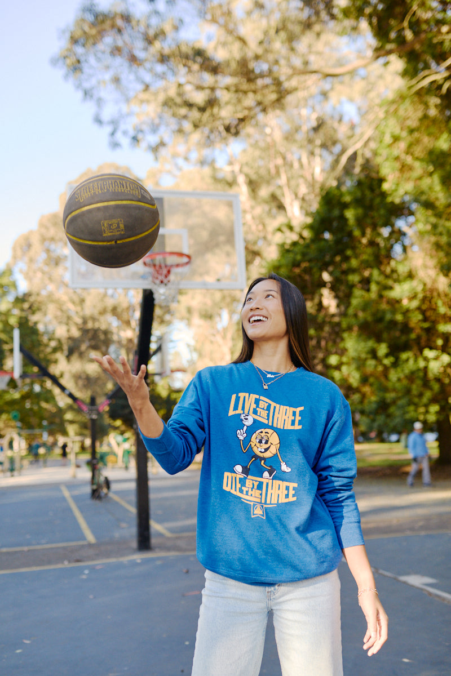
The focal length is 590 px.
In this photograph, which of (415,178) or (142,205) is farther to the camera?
(415,178)

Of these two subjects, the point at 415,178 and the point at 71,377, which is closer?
the point at 415,178

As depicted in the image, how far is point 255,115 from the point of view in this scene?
13906mm

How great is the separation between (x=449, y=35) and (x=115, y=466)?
26.1m

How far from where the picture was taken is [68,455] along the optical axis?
52.9m

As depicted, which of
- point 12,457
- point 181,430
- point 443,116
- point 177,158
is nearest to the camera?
point 181,430

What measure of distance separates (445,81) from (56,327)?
75.6 feet

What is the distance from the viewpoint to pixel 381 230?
17500 millimetres

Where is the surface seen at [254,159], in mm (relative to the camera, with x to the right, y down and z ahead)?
(1227, -7564, 24828)

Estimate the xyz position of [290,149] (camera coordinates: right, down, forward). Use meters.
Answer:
(2.75, -7.99, 24.83)

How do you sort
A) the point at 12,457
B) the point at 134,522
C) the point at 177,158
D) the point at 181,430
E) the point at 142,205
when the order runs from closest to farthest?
1. the point at 181,430
2. the point at 142,205
3. the point at 134,522
4. the point at 177,158
5. the point at 12,457

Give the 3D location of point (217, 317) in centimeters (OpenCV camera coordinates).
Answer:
(-36, -97, 2764)

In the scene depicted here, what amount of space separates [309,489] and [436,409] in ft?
48.3

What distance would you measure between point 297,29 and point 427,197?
17.6 feet

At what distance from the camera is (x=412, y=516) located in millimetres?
10273

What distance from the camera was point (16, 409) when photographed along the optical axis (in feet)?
135

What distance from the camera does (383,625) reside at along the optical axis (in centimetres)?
203

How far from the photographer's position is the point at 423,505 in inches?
461

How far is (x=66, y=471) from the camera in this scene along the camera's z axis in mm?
31047

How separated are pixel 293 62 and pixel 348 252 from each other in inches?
223

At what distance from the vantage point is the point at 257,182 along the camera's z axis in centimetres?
2598

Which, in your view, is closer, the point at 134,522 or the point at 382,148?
the point at 134,522

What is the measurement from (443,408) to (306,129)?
1389 centimetres
